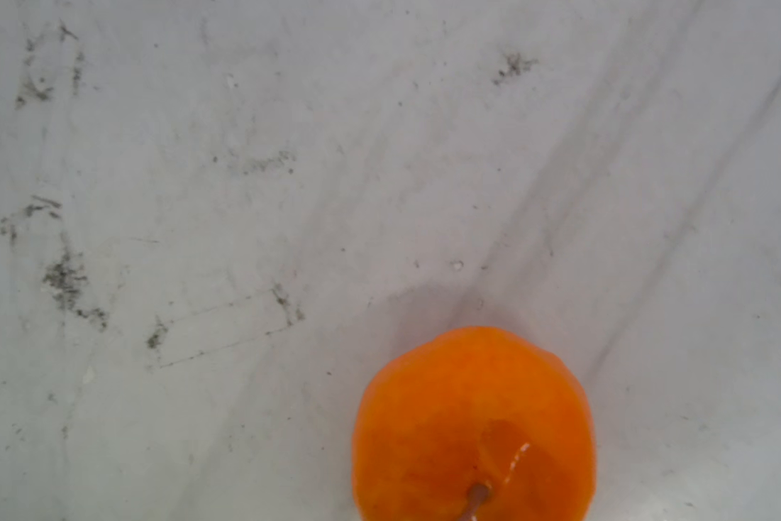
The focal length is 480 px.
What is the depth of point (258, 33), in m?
0.153
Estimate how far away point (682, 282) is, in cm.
13.9
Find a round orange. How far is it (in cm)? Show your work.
Location: (472, 416)
Edges: (353, 462), (594, 462)
Size in pixels = 594 - 353 = 241 px
True size ≈ 6.0 cm
Distance = focal length × true size / size in pixels = 480 × 6.0 / 241 = 12.0 cm
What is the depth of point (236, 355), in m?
0.150
